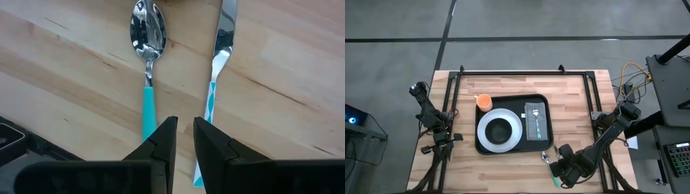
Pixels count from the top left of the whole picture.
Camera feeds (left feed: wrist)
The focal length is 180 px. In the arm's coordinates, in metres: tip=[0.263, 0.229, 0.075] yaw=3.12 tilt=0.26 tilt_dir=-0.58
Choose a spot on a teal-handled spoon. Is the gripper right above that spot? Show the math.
Teal-handled spoon: pixel (146, 48)
Going straight down, the gripper lands at: (198, 97)
Offset right in the picture ≈ -0.052 m
Offset up in the picture ≈ 0.050 m
Picture right, in the arm's axes = (cos(yaw), sin(yaw)) = (cos(3.12), sin(3.12)) = (-1.000, 0.022)
Picture up, in the arm's axes = (-sin(yaw), cos(yaw)) = (-0.022, -1.000)
Move = offset right × picture right + offset up × picture up = -0.052 × (-1.000, 0.022) + 0.050 × (-0.022, -1.000) = (0.051, -0.051) m
Goal = tip + move = (0.263, 0.229) + (0.051, -0.051) = (0.314, 0.178) m
Length of the move = √(0.051² + (-0.051)²) = 0.072 m
Lined up (within 0.02 m)? 0.072 ≥ 0.02, so no
